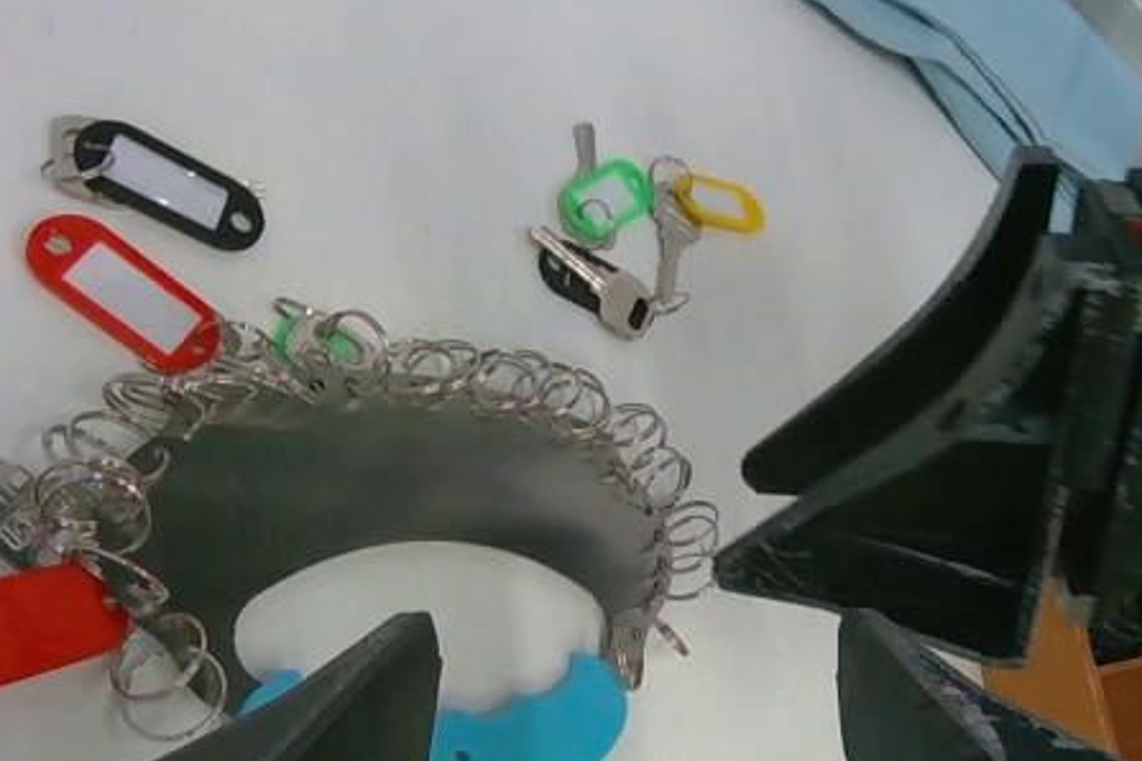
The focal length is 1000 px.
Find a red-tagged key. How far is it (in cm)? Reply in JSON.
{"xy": [1, 632], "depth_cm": 20.4}
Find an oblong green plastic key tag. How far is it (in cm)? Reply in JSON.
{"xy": [619, 180], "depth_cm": 37.4}
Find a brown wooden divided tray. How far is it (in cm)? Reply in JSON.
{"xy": [1135, 708], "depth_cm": 46.6}
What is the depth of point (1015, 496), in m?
0.225
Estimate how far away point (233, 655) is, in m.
0.242
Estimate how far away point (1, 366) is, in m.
0.229
